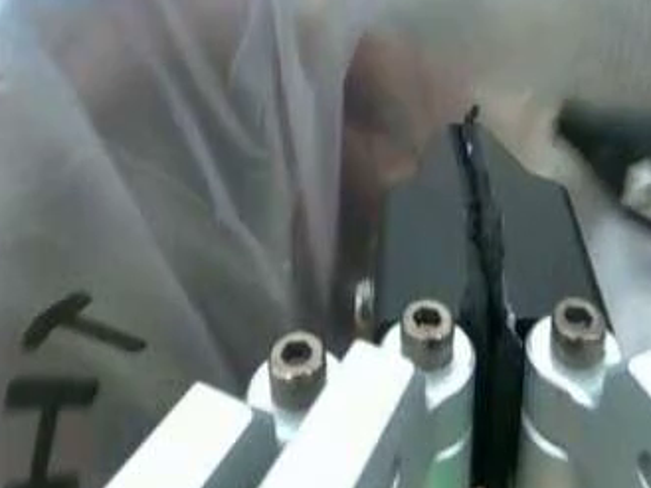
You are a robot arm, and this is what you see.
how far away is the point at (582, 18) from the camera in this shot 0.169m
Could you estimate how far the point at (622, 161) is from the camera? 0.175m
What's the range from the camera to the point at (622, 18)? 0.164m
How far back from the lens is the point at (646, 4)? 0.159m
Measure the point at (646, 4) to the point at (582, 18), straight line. 0.017m
